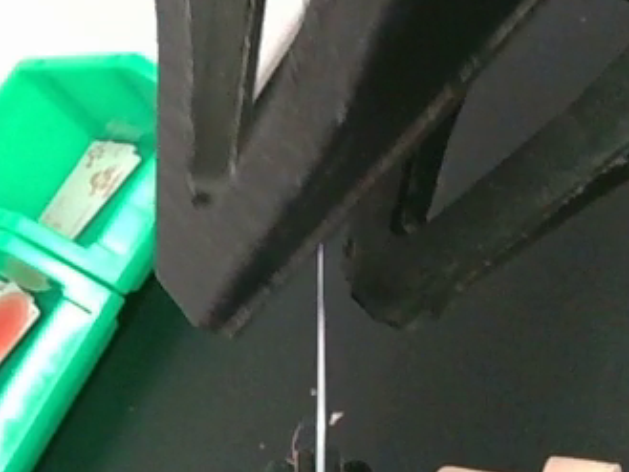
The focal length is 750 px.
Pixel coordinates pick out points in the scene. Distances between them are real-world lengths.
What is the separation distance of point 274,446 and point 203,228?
247 millimetres

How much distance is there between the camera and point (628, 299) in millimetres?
271

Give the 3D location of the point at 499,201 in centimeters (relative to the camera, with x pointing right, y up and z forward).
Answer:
(2.6, 0.5, 10.5)

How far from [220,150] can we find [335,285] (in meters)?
0.264

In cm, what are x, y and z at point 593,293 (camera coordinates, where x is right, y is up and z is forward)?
(10.4, -2.1, 27.9)

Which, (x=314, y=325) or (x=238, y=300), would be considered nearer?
(x=238, y=300)

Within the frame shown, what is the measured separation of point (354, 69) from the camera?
0.063 meters

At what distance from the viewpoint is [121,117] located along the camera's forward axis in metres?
0.497

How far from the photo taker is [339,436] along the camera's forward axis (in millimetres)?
303

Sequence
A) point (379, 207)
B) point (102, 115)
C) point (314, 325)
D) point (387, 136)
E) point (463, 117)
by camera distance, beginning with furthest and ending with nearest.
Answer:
1. point (102, 115)
2. point (463, 117)
3. point (314, 325)
4. point (379, 207)
5. point (387, 136)

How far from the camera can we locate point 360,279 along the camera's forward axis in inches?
4.77

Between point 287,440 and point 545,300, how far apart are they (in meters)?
0.121

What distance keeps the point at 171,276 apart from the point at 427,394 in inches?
8.45

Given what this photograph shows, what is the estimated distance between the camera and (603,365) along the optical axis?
26.2 centimetres

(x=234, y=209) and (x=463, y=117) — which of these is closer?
(x=234, y=209)

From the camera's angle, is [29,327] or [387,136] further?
[29,327]

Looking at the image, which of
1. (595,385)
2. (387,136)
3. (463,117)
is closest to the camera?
(387,136)

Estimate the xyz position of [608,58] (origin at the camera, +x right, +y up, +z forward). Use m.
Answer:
(0.134, 0.081, 0.339)

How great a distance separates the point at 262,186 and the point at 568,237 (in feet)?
0.801

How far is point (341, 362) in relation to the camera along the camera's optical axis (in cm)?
32.4

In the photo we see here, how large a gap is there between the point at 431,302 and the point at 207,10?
0.177ft

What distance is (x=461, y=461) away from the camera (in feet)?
0.885

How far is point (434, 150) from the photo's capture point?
0.118m
